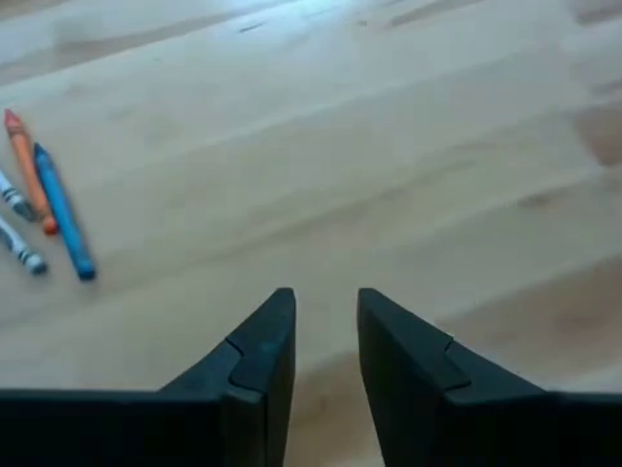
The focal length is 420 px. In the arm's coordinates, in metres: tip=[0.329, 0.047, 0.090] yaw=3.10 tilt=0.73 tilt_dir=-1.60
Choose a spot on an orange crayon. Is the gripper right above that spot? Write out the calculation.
Orange crayon: pixel (20, 138)
Spot straight below the gripper: (316, 354)
Offset right in the picture ≈ -0.171 m
Offset up in the picture ≈ 0.124 m
Picture right, in the arm's axes = (cos(yaw), sin(yaw)) = (cos(3.10), sin(3.10)) = (-0.999, 0.042)
Picture up, in the arm's axes = (-sin(yaw), cos(yaw)) = (-0.042, -0.999)
Move = offset right · picture right + offset up · picture up = -0.171 · (-0.999, 0.042) + 0.124 · (-0.042, -0.999) = (0.166, -0.131) m
Target = tip + move = (0.329, 0.047) + (0.166, -0.131) = (0.495, -0.084) m
Length of the move = √(0.166² + (-0.131)²) = 0.211 m
Lined up (within 0.02 m)? 0.211 ≥ 0.02, so no
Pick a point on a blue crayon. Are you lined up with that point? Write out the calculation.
Blue crayon: pixel (48, 175)
Spot straight below the gripper: (316, 354)
Offset right in the picture ≈ -0.149 m
Offset up in the picture ≈ 0.098 m
Picture right, in the arm's axes = (cos(yaw), sin(yaw)) = (cos(3.10), sin(3.10)) = (-0.999, 0.042)
Picture up, in the arm's axes = (-sin(yaw), cos(yaw)) = (-0.042, -0.999)
Move = offset right · picture right + offset up · picture up = -0.149 · (-0.999, 0.042) + 0.098 · (-0.042, -0.999) = (0.145, -0.104) m
Target = tip + move = (0.329, 0.047) + (0.145, -0.104) = (0.474, -0.057) m
Length of the move = √(0.145² + (-0.104)²) = 0.178 m
Lined up (within 0.02 m)? 0.178 ≥ 0.02, so no
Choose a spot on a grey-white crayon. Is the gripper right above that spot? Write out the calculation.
Grey-white crayon: pixel (1, 228)
Spot straight below the gripper: (316, 354)
Offset right in the picture ≈ -0.169 m
Offset up in the picture ≈ 0.066 m
Picture right, in the arm's axes = (cos(yaw), sin(yaw)) = (cos(3.10), sin(3.10)) = (-0.999, 0.042)
Picture up, in the arm's axes = (-sin(yaw), cos(yaw)) = (-0.042, -0.999)
Move = offset right · picture right + offset up · picture up = -0.169 · (-0.999, 0.042) + 0.066 · (-0.042, -0.999) = (0.166, -0.073) m
Target = tip + move = (0.329, 0.047) + (0.166, -0.073) = (0.495, -0.026) m
Length of the move = √(0.166² + (-0.073)²) = 0.181 m
Lined up (within 0.02 m)? 0.181 ≥ 0.02, so no
